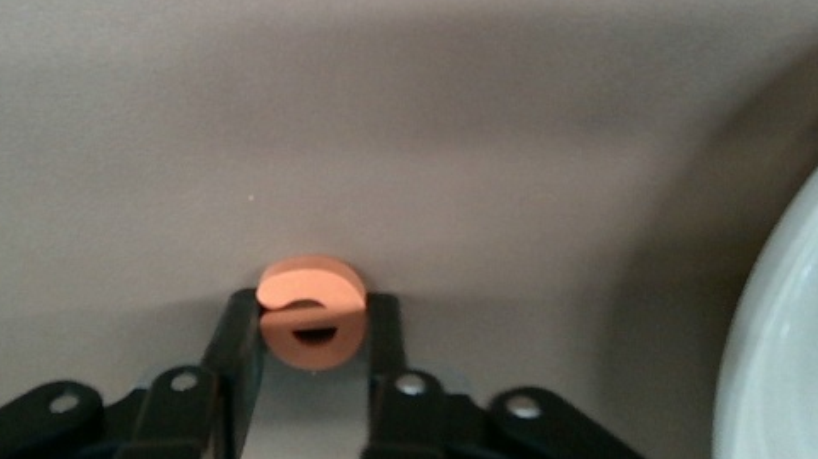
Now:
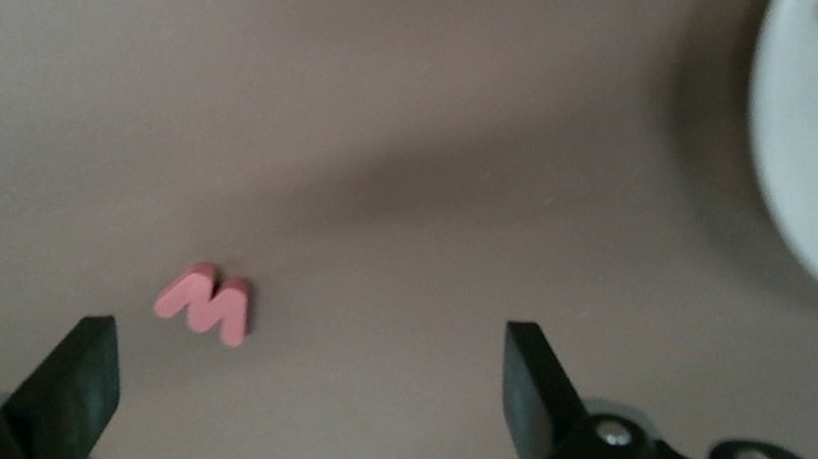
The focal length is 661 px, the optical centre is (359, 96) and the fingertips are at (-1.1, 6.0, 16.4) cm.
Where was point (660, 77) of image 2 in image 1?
[592, 296]
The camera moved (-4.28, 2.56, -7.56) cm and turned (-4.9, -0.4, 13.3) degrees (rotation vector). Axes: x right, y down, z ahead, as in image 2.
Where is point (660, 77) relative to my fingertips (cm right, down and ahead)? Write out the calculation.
Same point in image 1: (592, 296)
Lens distortion: small
Corrected for the turn = (592, 296) rotated by (4.9, 0.4, -13.3) degrees = (626, 179)
Parallax in y = 179 − 77 = 102 px
Pixels from centre = 179 − 96 = 83 px
Depth = (focal length × move down − pixels from centre × move ahead) / parallax = (661 × 2.56 − 83 × (-7.56)) / 102 = (1692.16 − (-627.48)) / 102 = 2319.64 / 102 = 22.7 cm
Right of the camera = (x − centre x) × depth / focal length = (660 − 359) × 22.7 / 661 = 10.3 cm
Down from the camera = (y − centre y) × depth / focal length = (77 − 96) × 22.7 / 661 = -0.7 cm
Offset = (right, down, depth) − fingertips = (10.3, -0.7, 22.7) − (-1.1, 6.0, 16.4) = (11.4, -6.7, 6.3) cm
Is that point where the fingertips would close? no
